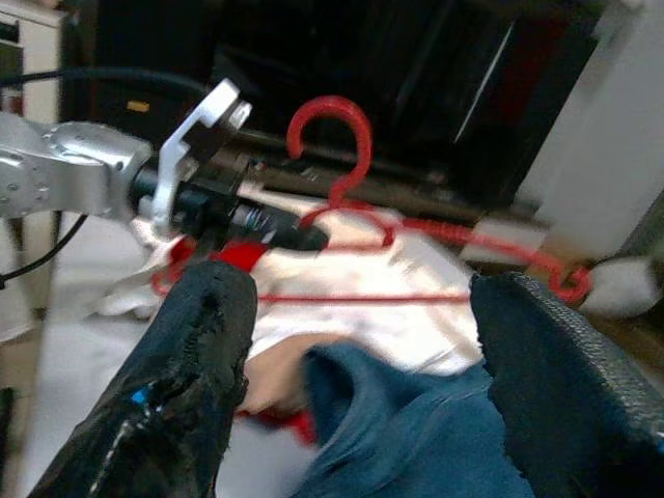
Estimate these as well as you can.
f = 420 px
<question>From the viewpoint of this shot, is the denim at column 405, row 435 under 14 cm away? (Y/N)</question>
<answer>N</answer>
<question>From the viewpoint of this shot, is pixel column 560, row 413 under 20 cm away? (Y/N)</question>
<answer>Y</answer>
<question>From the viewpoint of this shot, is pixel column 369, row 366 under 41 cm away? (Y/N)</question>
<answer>Y</answer>
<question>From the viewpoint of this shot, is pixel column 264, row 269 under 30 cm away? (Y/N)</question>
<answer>N</answer>
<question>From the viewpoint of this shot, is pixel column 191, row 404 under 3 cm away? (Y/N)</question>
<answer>N</answer>
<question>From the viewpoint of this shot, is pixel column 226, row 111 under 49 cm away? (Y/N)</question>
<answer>Y</answer>
